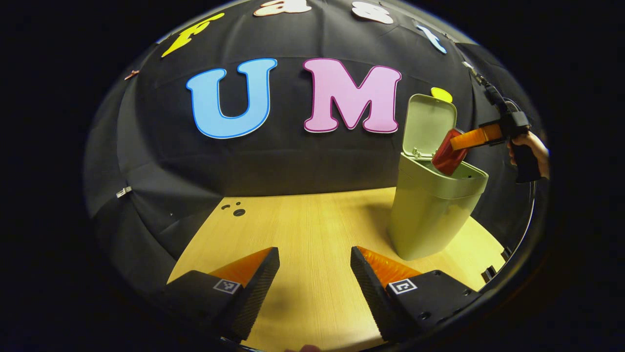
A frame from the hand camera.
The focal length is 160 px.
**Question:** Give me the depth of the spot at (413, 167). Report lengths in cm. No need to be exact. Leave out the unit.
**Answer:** 29

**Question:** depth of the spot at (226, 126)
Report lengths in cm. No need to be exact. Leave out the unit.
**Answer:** 42

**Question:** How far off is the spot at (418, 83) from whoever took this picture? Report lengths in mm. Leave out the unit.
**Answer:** 387

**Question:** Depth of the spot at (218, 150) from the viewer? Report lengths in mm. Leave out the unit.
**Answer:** 475

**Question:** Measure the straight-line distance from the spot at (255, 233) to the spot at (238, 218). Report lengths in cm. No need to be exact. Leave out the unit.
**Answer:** 12

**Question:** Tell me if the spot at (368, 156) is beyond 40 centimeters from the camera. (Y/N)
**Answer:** Y

